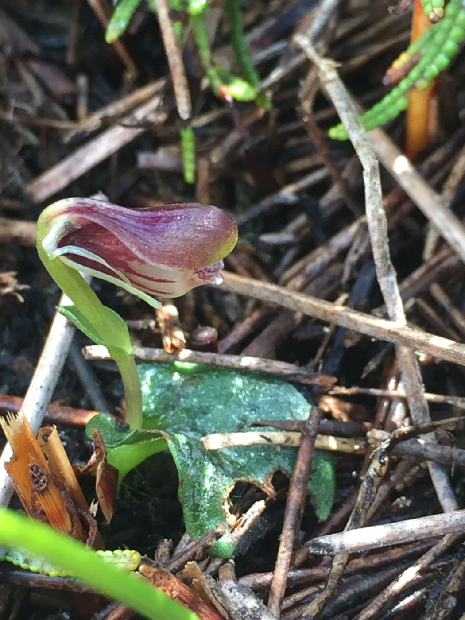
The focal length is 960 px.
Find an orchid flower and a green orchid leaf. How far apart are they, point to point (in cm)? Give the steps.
Orchid flower: at (130, 265), depth ~ 7.2 cm
Green orchid leaf: at (224, 412), depth ~ 8.4 cm
Gap in the image plane ~ 1.4 cm
Depth gap = 8.4 - 7.2 = 1.2 cm
Total distance = sqrt(gap in the image plane**2 + depth gap**2) = sqrt(1.4**2 + 1.2**2) = 1.8 cm
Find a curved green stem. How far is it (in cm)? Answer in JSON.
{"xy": [97, 325], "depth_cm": 7.6}
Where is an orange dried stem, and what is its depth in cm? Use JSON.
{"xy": [60, 463], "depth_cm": 7.3}
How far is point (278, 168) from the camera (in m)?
0.102
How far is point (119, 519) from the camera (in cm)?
8.0
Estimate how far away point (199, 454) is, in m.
0.078
